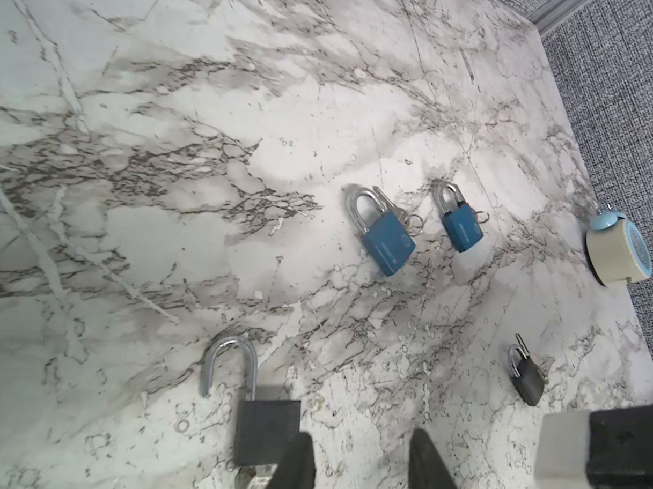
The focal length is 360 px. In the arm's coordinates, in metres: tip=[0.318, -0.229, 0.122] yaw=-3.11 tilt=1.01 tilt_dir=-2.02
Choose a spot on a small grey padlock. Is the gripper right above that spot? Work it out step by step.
Small grey padlock: pixel (266, 419)
Going straight down, the gripper lands at: (218, 429)
Error right in the picture ≈ 0.021 m
Error up in the picture ≈ 0.004 m
Picture right, in the arm's axes = (cos(yaw), sin(yaw)) = (cos(-3.11), sin(-3.11)) = (-1.000, -0.032)
Picture up, in the arm's axes = (-sin(yaw), cos(yaw)) = (0.032, -1.000)
Move = error right × picture right + error up × picture up = 0.021 × (-1.000, -0.032) + 0.004 × (0.032, -1.000) = (-0.021, -0.005) m
New position = tip + move = (0.318, -0.229) + (-0.021, -0.005) = (0.297, -0.234) m
Distance to move = √((-0.021)² + (-0.005)²) = 0.022 m
Lined up (within 0.02 m)? 0.022 ≥ 0.02, so no
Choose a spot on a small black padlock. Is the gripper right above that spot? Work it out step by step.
Small black padlock: pixel (524, 372)
Going straight down, the gripper lands at: (218, 429)
Error right in the picture ≈ 0.266 m
Error up in the picture ≈ 0.034 m
Picture right, in the arm's axes = (cos(yaw), sin(yaw)) = (cos(-3.11), sin(-3.11)) = (-1.000, -0.032)
Picture up, in the arm's axes = (-sin(yaw), cos(yaw)) = (0.032, -1.000)
Move = error right × picture right + error up × picture up = 0.266 × (-1.000, -0.032) + 0.034 × (0.032, -1.000) = (-0.265, -0.043) m
New position = tip + move = (0.318, -0.229) + (-0.265, -0.043) = (0.053, -0.272) m
Distance to move = √((-0.265)² + (-0.043)²) = 0.268 m
Lined up (within 0.02 m)? 0.268 ≥ 0.02, so no
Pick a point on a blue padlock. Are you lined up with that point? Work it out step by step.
Blue padlock: pixel (388, 242)
Going straight down, the gripper lands at: (218, 429)
Error right in the picture ≈ 0.103 m
Error up in the picture ≈ 0.113 m
Picture right, in the arm's axes = (cos(yaw), sin(yaw)) = (cos(-3.11), sin(-3.11)) = (-1.000, -0.032)
Picture up, in the arm's axes = (-sin(yaw), cos(yaw)) = (0.032, -1.000)
Move = error right × picture right + error up × picture up = 0.103 × (-1.000, -0.032) + 0.113 × (0.032, -1.000) = (-0.099, -0.116) m
New position = tip + move = (0.318, -0.229) + (-0.099, -0.116) = (0.219, -0.345) m
Distance to move = √((-0.099)² + (-0.116)²) = 0.153 m
Lined up (within 0.02 m)? 0.153 ≥ 0.02, so no
